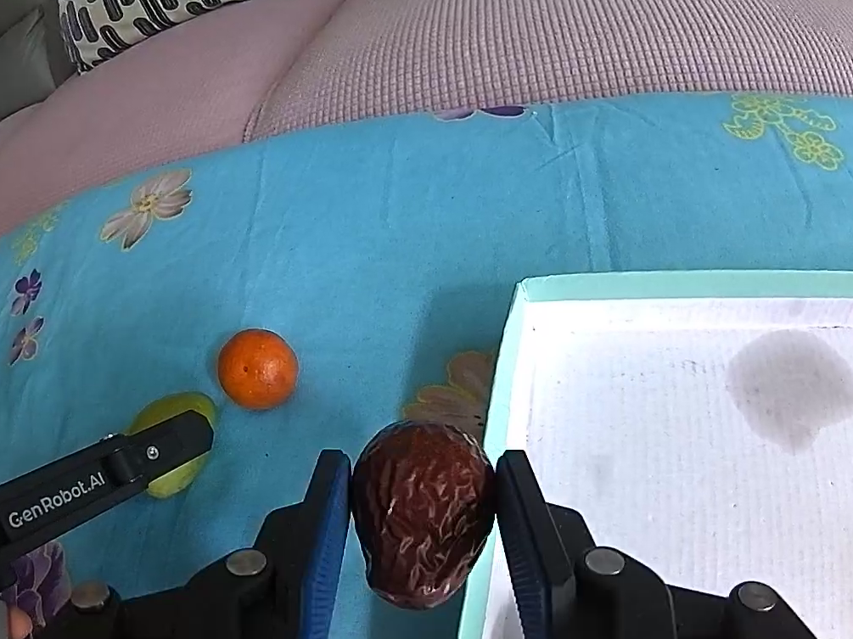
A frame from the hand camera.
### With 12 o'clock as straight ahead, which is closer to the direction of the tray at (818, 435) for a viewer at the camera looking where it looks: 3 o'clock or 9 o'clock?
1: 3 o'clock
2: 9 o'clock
1

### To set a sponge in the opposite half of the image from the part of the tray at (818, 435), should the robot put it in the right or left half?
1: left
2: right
1

